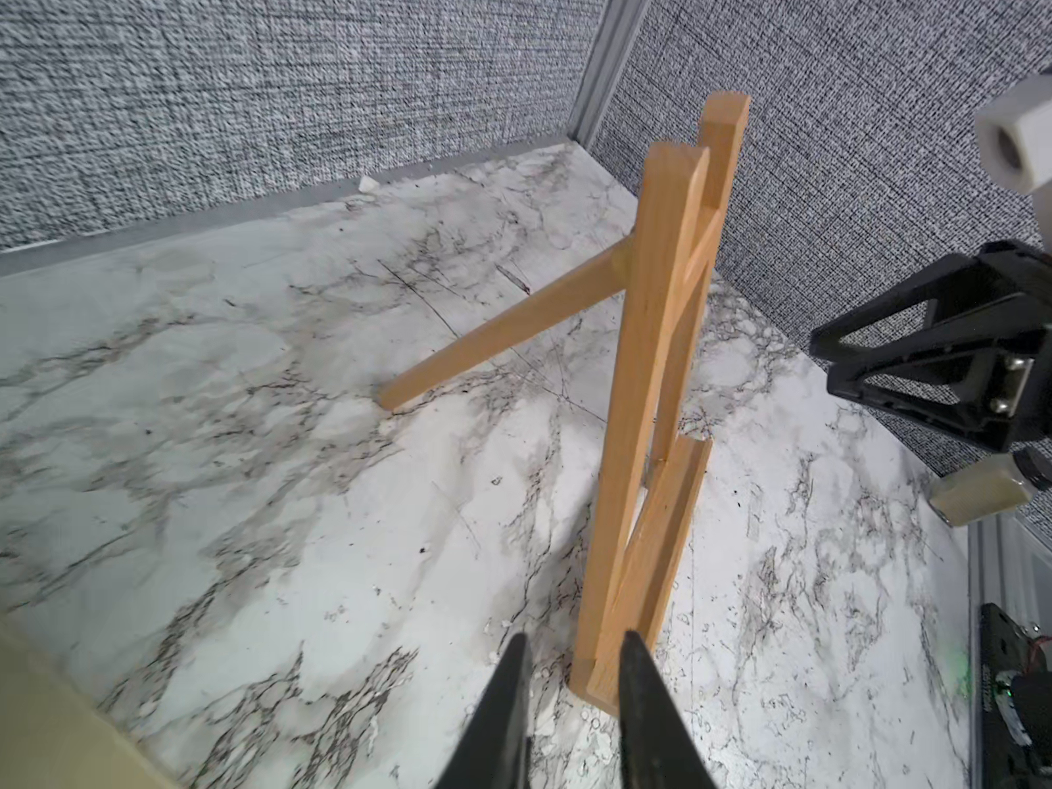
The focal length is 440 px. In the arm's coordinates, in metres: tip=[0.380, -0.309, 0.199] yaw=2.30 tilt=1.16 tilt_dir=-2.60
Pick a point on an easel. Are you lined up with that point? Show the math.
Easel: pixel (657, 264)
Where the gripper would land if lowered straight down: (432, 716)
Error right in the picture ~ 0.015 m
Error up in the picture ~ 0.095 m
Picture right, in the arm's axes = (cos(yaw), sin(yaw)) = (cos(2.30), sin(2.30)) = (-0.666, 0.746)
Picture up, in the arm's axes = (-sin(yaw), cos(yaw)) = (-0.746, -0.666)
Move = error right * picture right + error up * picture up = 0.015 * (-0.666, 0.746) + 0.095 * (-0.746, -0.666) = (-0.081, -0.052) m
Target = tip + move = (0.380, -0.309) + (-0.081, -0.052) = (0.299, -0.361) m
Distance to move = sqrt((-0.081)**2 + (-0.052)**2) = 0.096 m
Lined up (within 0.02 m)? 0.096 >= 0.02, so no
